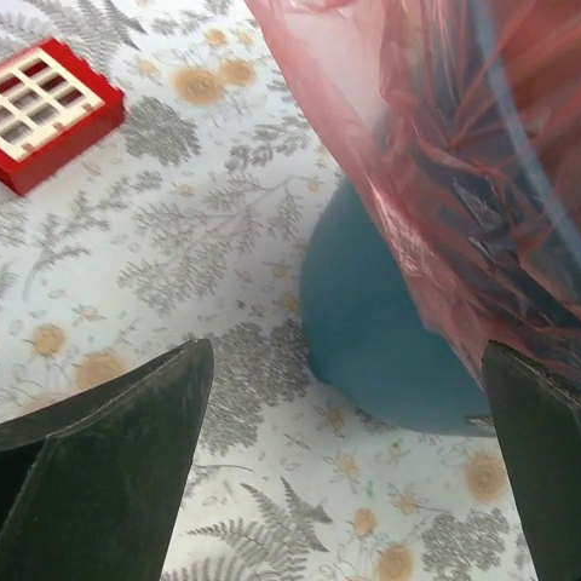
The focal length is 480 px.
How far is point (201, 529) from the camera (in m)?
0.31
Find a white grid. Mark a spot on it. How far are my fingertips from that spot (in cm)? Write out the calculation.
Where the fingertips would meet: at (348, 352), depth ≈ 14.9 cm
White grid: at (21, 118), depth ≈ 30.7 cm
Ahead = object depth − fingertip depth = 30.7 − 14.9 = 15.8 cm
Right of the fingertips ≈ -21.5 cm
Down from the fingertips ≈ -13.4 cm
Total distance = √(ahead² + right² + down²) = √(15.8² + (-21.5)² + (-13.4)²) = 29.9 cm
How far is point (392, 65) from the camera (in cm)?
14.3
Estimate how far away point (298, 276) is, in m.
0.39
